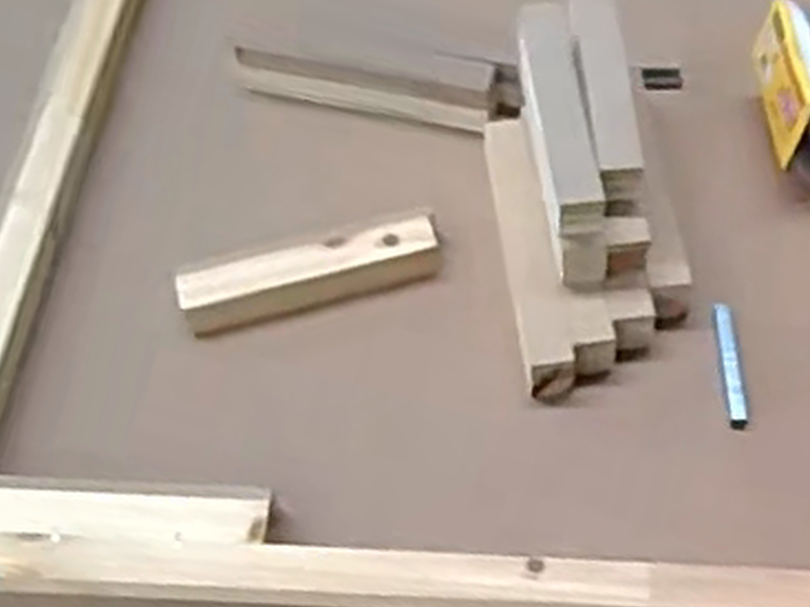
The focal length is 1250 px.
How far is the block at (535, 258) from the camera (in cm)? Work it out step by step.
Opposite edges: (504, 120), (555, 392)
True size ≈ 20.4 cm
Size in pixels = √((555 - 504)² + (392 - 120)²) = 277 px
Distance = focal length × true size / size in pixels = 1250 × 20.4 / 277 = 92.1 cm
